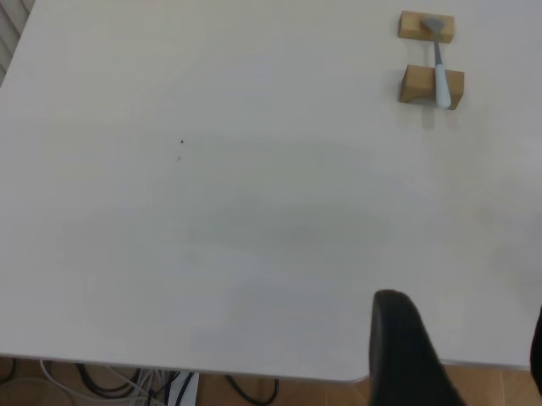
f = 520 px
Depth to the surface at (x=155, y=298), please. Use centimeters. Use a full sentence. -> The depth at the surface at (x=155, y=298) is 48.6 cm.
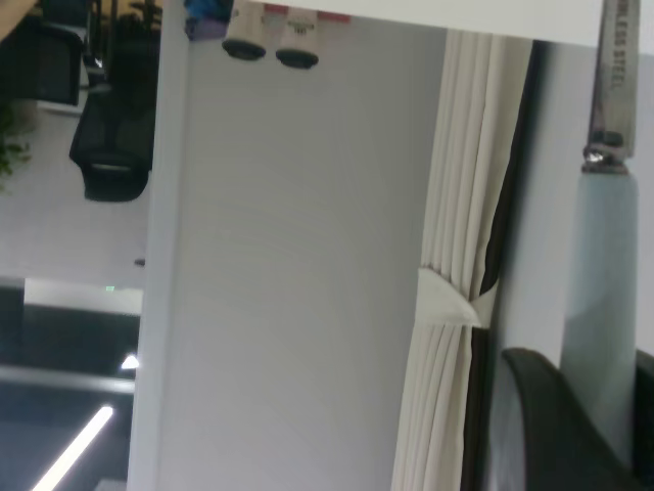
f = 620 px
Depth to the surface at (x=321, y=463), please. Use centimeters. Use a full sentence. -> The depth at the surface at (x=321, y=463) is 146.5 cm.
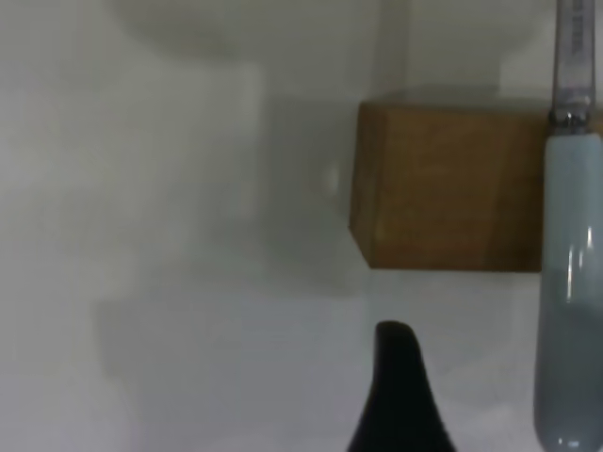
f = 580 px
Depth to the surface at (x=439, y=178), please. Use centimeters. Use a full sentence. -> The depth at the surface at (x=439, y=178) is 15.1 cm.
